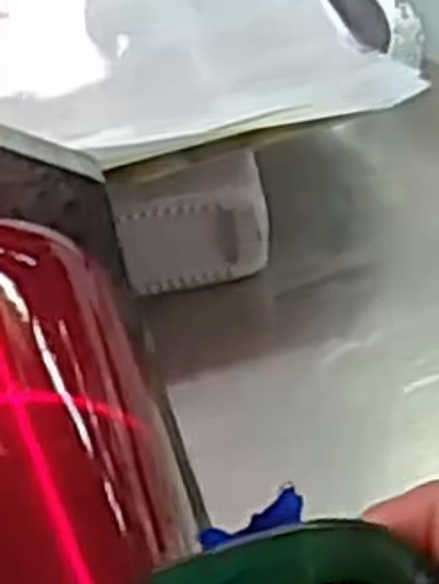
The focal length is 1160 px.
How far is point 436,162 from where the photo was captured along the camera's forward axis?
417 mm

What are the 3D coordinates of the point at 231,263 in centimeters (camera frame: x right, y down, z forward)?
(0.4, -1.0, 39.1)

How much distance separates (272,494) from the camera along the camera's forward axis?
0.355 m

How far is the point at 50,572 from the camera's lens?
21.9 centimetres

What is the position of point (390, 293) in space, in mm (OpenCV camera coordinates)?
(59, 1, 399)

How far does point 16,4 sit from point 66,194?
130 mm

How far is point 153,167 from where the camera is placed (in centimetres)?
35.5

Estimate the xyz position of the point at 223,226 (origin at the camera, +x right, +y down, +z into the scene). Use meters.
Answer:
(0.001, -0.022, 0.385)

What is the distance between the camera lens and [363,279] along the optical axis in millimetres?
403

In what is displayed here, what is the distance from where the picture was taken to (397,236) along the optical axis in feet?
1.338

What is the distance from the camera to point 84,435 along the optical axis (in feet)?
0.821

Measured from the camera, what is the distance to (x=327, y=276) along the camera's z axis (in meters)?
0.404

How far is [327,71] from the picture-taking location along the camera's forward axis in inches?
14.58

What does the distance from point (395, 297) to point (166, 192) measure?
0.301 ft
